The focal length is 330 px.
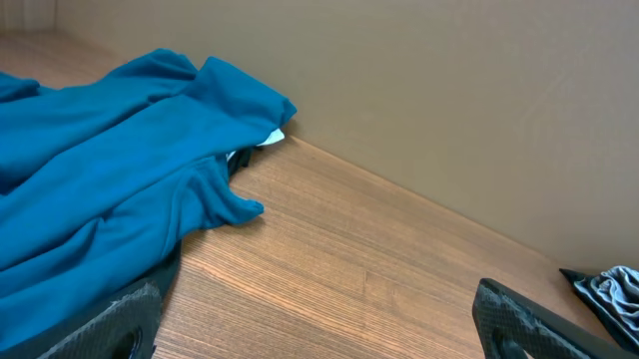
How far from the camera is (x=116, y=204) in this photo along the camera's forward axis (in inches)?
10.43

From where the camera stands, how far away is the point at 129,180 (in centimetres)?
28.7

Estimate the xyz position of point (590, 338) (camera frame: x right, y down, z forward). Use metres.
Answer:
(0.052, 0.030, 0.061)

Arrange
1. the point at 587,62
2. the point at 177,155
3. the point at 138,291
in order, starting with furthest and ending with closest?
1. the point at 587,62
2. the point at 177,155
3. the point at 138,291

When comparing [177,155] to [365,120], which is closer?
[177,155]

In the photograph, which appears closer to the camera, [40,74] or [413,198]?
[40,74]

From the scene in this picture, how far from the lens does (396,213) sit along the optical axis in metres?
0.540

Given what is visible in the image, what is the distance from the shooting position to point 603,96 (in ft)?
1.657

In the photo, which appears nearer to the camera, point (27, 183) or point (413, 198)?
point (27, 183)

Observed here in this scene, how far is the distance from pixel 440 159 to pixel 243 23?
1.374 ft

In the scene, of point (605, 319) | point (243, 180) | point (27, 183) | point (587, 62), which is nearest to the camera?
point (27, 183)

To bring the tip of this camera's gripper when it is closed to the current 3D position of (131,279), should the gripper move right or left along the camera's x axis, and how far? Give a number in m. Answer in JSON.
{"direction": "left", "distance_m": 0.135}

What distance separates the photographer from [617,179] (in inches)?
22.36

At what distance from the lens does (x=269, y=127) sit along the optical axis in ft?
1.683

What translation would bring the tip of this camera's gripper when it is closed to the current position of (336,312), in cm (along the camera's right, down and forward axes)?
(1.7, 9.6, 22.1)

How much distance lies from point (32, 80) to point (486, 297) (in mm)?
515

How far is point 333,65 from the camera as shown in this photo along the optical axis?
0.544 meters

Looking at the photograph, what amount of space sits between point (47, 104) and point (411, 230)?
1.612 feet

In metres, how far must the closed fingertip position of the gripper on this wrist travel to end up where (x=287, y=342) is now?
0.203

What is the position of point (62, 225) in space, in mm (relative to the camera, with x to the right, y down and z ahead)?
(-184, 32, 228)

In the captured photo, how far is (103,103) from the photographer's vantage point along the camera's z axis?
0.375m

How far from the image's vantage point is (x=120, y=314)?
0.076m

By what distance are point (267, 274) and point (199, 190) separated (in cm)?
10.7

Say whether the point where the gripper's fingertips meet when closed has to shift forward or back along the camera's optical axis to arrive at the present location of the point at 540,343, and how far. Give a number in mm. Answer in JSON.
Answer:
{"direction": "back", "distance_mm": 27}

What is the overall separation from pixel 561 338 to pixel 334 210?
404 millimetres

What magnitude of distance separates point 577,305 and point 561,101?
34.6 centimetres

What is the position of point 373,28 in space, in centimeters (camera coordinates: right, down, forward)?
(8.4, -23.9, 50.6)
